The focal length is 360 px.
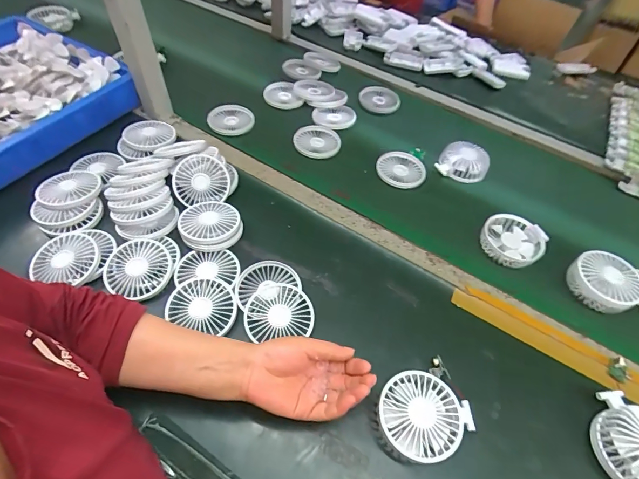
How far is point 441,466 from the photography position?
0.395m

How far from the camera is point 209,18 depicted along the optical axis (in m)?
1.123

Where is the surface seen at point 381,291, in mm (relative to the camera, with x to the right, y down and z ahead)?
(88, 74, 516)

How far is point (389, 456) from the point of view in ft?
1.314

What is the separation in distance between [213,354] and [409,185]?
17.61 inches

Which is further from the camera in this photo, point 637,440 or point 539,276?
point 539,276

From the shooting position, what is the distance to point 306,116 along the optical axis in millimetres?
781

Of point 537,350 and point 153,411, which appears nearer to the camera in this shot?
point 153,411

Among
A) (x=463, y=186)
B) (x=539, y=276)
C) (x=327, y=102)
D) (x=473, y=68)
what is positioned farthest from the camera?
(x=473, y=68)

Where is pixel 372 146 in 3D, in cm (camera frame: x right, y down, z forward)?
(10.3, -17.9, 69.7)

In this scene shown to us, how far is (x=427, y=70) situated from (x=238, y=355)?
0.845 m

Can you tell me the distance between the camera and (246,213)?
58.8cm

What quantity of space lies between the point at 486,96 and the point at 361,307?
673mm

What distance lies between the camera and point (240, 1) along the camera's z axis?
1142mm

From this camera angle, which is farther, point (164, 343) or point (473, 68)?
point (473, 68)

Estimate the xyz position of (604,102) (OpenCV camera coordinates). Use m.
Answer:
(0.693, -0.334, 0.879)

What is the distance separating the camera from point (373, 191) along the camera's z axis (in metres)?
0.664

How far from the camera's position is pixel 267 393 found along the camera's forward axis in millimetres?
365

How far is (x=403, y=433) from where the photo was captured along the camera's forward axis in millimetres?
375

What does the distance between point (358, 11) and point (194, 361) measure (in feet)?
3.602

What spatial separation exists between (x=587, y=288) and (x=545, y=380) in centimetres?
16.4

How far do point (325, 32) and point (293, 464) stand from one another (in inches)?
41.40

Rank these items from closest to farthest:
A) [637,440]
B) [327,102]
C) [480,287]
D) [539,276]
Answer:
[637,440], [480,287], [539,276], [327,102]
